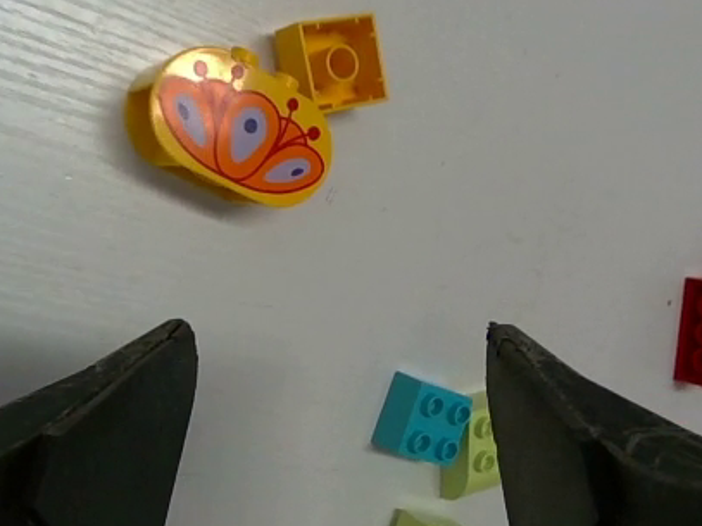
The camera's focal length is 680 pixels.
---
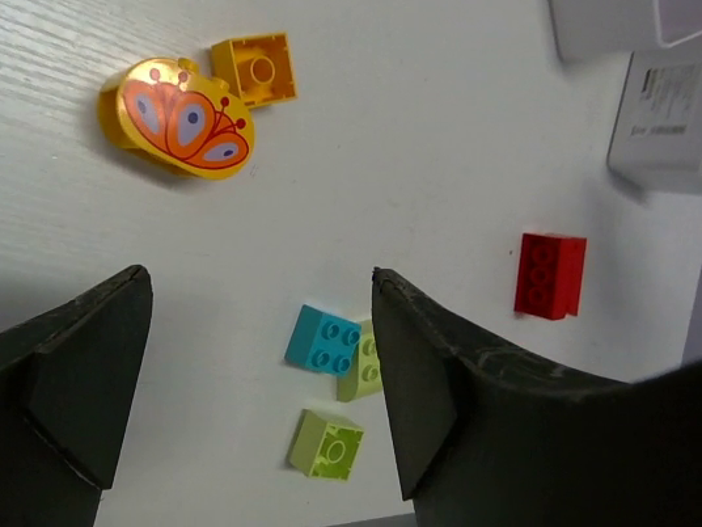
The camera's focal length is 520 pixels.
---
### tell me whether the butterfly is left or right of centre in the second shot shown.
left

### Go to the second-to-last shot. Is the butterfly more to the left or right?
left

